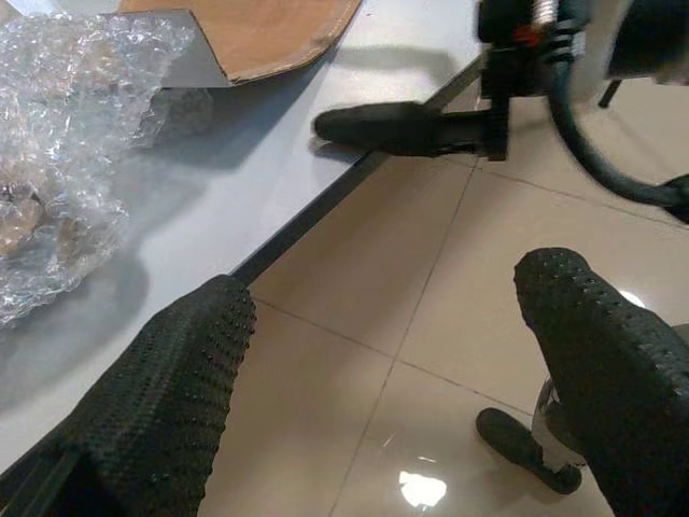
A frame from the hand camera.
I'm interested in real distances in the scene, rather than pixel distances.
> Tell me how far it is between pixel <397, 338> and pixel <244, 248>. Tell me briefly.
The straight-line distance between pixel <397, 338> and pixel <244, 248> is 70.0 centimeters.
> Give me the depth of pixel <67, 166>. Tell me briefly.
Pixel <67, 166> sits 13.2 centimeters from the camera.
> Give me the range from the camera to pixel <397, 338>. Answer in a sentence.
In this image, the depth of pixel <397, 338> is roughly 83.5 centimeters.
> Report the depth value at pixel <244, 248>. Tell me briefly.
In camera coordinates, pixel <244, 248> has a depth of 16.6 centimeters.
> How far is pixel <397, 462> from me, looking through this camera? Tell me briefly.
The z-distance from the camera to pixel <397, 462> is 74.4 centimeters.
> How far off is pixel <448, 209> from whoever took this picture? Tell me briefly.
The range from the camera to pixel <448, 209> is 94.3 centimeters.
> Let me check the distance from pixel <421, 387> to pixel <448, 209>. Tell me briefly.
The straight-line distance between pixel <421, 387> and pixel <448, 209> is 37.8 centimeters.
